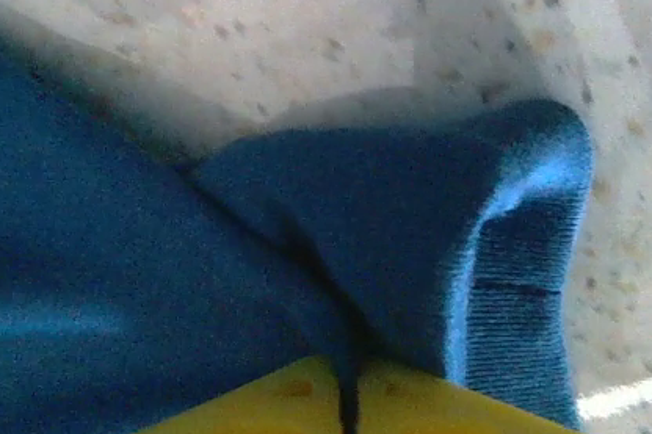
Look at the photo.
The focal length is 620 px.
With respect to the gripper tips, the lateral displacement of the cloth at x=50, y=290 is 5 centimeters to the left.
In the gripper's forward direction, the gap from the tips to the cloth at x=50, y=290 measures 2 centimeters.
